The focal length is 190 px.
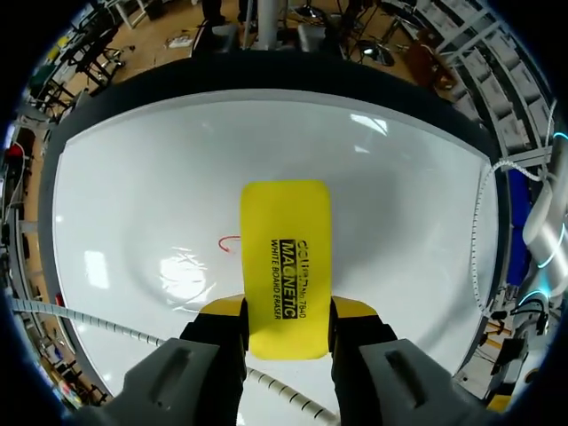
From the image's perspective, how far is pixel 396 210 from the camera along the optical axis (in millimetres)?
173

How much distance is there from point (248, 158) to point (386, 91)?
0.196m

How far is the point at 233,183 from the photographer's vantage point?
0.514 ft

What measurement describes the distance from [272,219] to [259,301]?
0.042 metres

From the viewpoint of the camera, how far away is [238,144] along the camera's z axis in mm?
157

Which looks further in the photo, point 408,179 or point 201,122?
point 408,179

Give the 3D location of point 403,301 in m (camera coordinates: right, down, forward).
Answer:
(0.134, 0.099, 0.174)

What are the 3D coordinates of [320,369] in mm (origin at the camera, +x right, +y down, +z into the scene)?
(37, 176, 161)

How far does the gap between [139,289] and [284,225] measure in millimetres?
182

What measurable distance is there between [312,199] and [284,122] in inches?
4.33

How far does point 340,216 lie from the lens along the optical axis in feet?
0.545

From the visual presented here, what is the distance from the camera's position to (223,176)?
0.511 feet

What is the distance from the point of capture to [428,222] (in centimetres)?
17.9

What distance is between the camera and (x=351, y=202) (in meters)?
0.168

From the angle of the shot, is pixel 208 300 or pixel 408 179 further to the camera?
pixel 408 179

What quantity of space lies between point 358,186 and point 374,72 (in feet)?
0.566

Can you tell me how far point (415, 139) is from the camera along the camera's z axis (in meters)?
0.179

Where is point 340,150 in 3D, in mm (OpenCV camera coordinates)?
(49, -64, 167)

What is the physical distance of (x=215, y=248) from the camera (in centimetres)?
15.4

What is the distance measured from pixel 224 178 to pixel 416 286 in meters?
0.242
